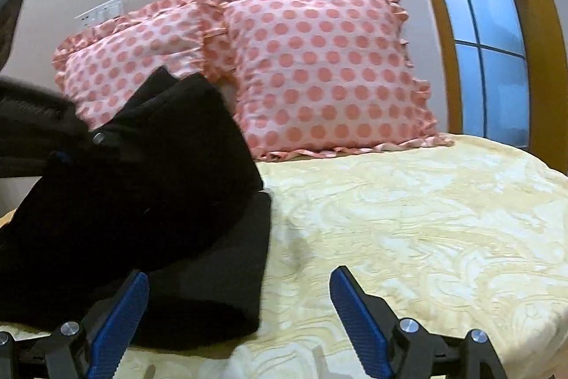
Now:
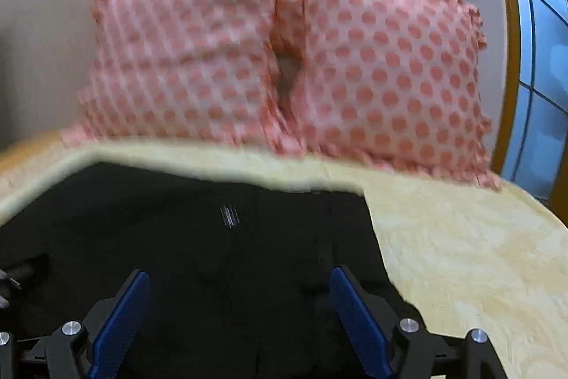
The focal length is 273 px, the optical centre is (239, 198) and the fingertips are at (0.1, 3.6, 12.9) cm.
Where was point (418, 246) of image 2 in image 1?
[348, 204]
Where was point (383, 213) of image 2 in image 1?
[317, 189]
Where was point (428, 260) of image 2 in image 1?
[357, 212]
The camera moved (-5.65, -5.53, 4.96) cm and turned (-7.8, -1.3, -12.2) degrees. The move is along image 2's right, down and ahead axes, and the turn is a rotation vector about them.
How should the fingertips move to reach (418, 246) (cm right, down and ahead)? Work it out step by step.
Match in image 1: (348, 204)
Lens distortion: too large to triangulate
Estimated depth ≈ 23.2 cm
Right of the camera ≈ 18.3 cm
Down from the camera ≈ 4.9 cm
Offset = (right, down, depth) − fingertips = (18.3, 4.9, 23.2) − (0.1, 3.6, 12.9) = (18.2, 1.3, 10.3) cm
Between the fingers? no
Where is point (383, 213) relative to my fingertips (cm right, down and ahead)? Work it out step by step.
Match in image 1: (317, 189)
Lens distortion: too large to triangulate
Estimated depth ≈ 28.9 cm
Right of the camera ≈ 16.9 cm
Down from the camera ≈ 1.8 cm
Offset = (right, down, depth) − fingertips = (16.9, 1.8, 28.9) − (0.1, 3.6, 12.9) = (16.8, -1.8, 16.0) cm
Between the fingers? no
